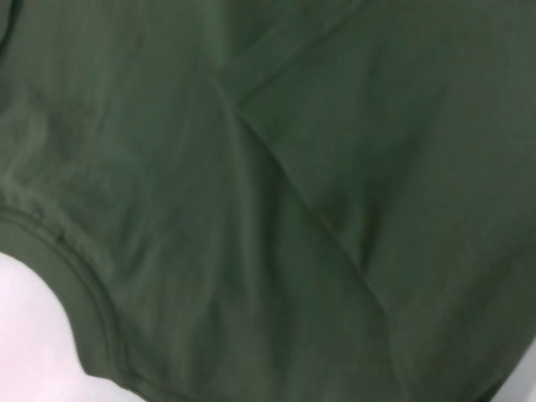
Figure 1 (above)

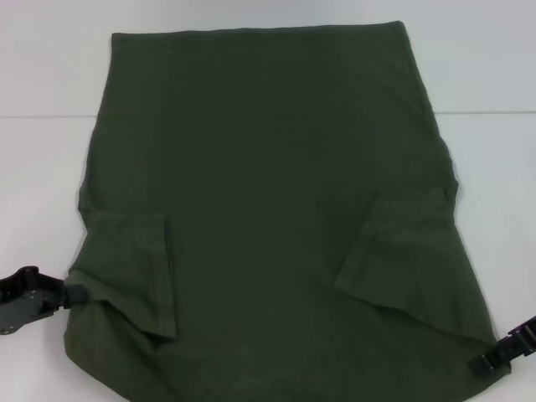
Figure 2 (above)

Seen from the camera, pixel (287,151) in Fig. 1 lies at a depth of 23.4 centimeters.
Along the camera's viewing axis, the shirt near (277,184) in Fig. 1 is 23.4 centimeters out.
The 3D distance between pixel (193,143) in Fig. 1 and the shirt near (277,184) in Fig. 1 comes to 5.5 centimeters.
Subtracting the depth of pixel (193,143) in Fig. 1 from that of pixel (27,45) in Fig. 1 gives 7.2 centimeters.
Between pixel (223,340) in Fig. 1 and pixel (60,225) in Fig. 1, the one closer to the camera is pixel (223,340) in Fig. 1.
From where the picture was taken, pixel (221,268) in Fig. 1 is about 24.2 centimeters away.
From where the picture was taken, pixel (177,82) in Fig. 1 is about 27.2 centimeters away.
